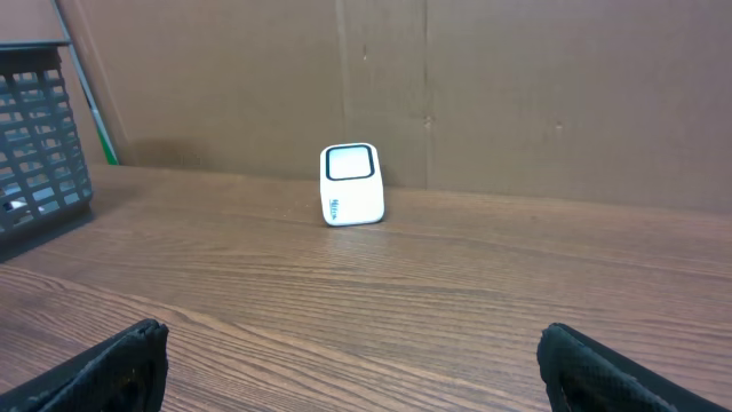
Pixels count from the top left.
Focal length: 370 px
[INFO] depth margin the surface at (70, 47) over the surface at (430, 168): 24.9 cm
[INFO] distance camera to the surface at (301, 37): 62.3 cm
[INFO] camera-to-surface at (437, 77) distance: 56.6 cm
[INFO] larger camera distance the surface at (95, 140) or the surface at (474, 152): The surface at (95, 140)
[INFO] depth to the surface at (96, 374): 7.0 cm
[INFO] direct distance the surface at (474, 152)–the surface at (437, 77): 13.2 cm
